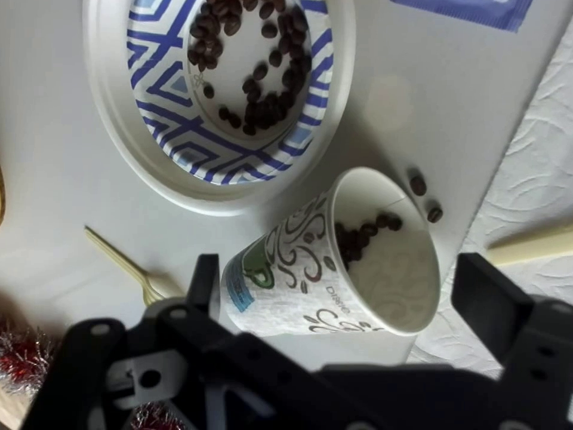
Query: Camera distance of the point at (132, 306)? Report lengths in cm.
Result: 44.1 centimeters.
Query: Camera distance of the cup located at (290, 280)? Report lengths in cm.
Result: 23.2 centimeters.
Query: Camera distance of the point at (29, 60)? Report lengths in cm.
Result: 40.5 centimeters.
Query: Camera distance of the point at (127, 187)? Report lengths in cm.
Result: 38.8 centimeters.
